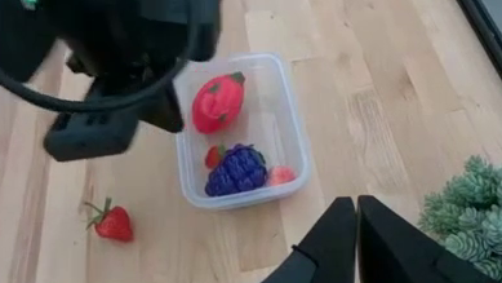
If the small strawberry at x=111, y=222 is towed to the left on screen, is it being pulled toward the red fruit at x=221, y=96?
No
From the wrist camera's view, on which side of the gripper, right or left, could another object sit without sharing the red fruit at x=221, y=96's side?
Right
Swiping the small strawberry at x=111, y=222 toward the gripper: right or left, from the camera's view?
Right
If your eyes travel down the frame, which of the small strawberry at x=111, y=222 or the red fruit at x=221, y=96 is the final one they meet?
The small strawberry
